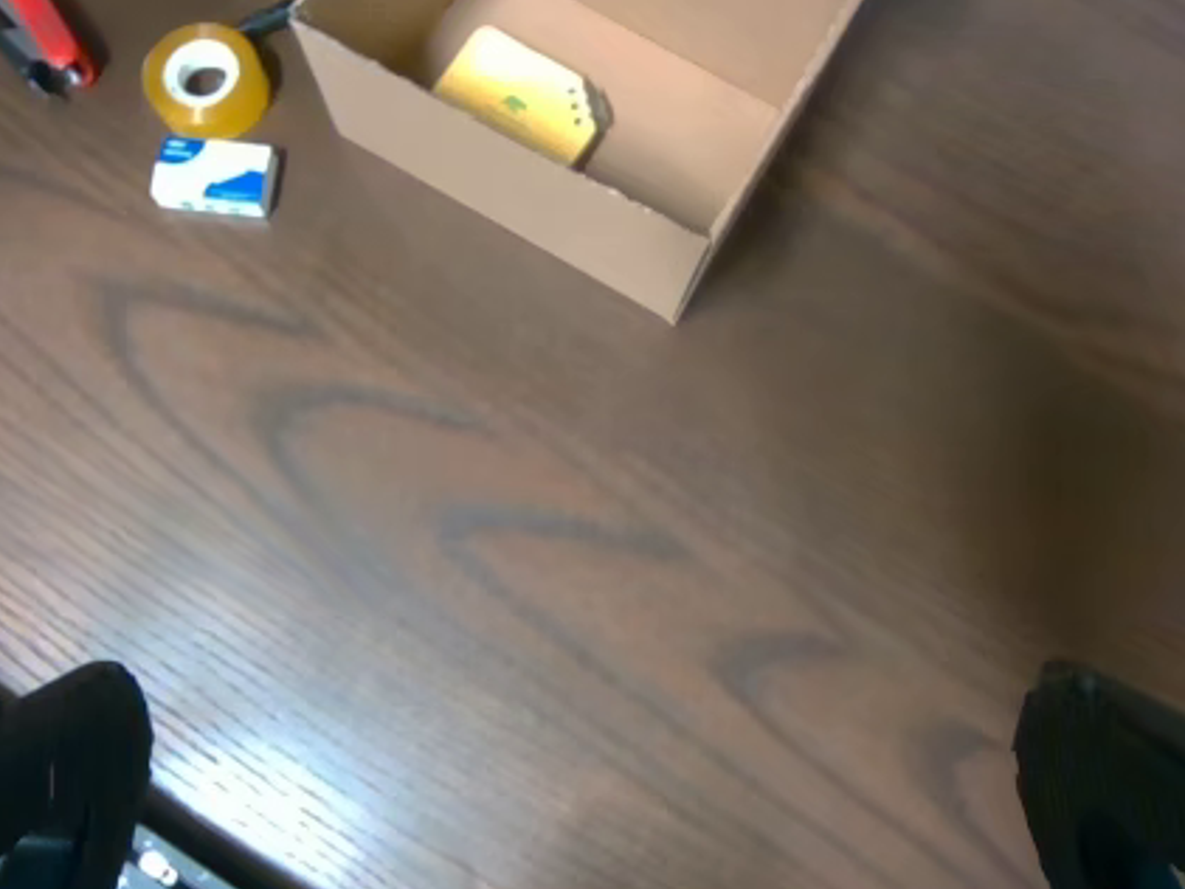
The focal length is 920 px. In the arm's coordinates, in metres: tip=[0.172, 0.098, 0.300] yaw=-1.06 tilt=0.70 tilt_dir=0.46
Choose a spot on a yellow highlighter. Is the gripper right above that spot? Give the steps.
Yellow highlighter: pixel (530, 97)
Where the gripper would land: (539, 671)
Offset right in the picture ≈ -0.011 m
Offset up in the picture ≈ 0.267 m
Picture right, in the arm's axes = (cos(yaw), sin(yaw)) = (cos(-1.06), sin(-1.06)) = (0.489, -0.872)
Picture up, in the arm's axes = (-sin(yaw), cos(yaw)) = (0.872, 0.489)
Move = offset right × picture right + offset up × picture up = -0.011 × (0.489, -0.872) + 0.267 × (0.872, 0.489) = (0.227, 0.140) m
New position = tip + move = (0.172, 0.098) + (0.227, 0.140) = (0.399, 0.238) m
Length of the move = √(0.227² + 0.140²) = 0.267 m
Lined up (within 0.02 m)? 0.267 ≥ 0.02, so no
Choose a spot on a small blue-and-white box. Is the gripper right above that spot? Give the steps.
Small blue-and-white box: pixel (212, 173)
Where the gripper would land: (539, 671)
Offset right in the picture ≈ -0.158 m
Offset up in the picture ≈ 0.223 m
Picture right, in the arm's axes = (cos(yaw), sin(yaw)) = (cos(-1.06), sin(-1.06)) = (0.489, -0.872)
Picture up, in the arm's axes = (-sin(yaw), cos(yaw)) = (0.872, 0.489)
Move = offset right × picture right + offset up × picture up = -0.158 × (0.489, -0.872) + 0.223 × (0.872, 0.489) = (0.117, 0.247) m
New position = tip + move = (0.172, 0.098) + (0.117, 0.247) = (0.289, 0.345) m
Length of the move = √(0.117² + 0.247²) = 0.273 m
Lined up (within 0.02 m)? 0.273 ≥ 0.02, so no
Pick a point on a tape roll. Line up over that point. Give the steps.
Tape roll: pixel (204, 80)
Where the gripper would land: (539, 671)
Offset right in the picture ≈ -0.171 m
Offset up in the picture ≈ 0.276 m
Picture right, in the arm's axes = (cos(yaw), sin(yaw)) = (cos(-1.06), sin(-1.06)) = (0.489, -0.872)
Picture up, in the arm's axes = (-sin(yaw), cos(yaw)) = (0.872, 0.489)
Move = offset right × picture right + offset up × picture up = -0.171 × (0.489, -0.872) + 0.276 × (0.872, 0.489) = (0.157, 0.284) m
New position = tip + move = (0.172, 0.098) + (0.157, 0.284) = (0.329, 0.382) m
Length of the move = √(0.157² + 0.284²) = 0.325 m
Lined up before the move (within 0.02 m)? 0.325 ≥ 0.02, so no
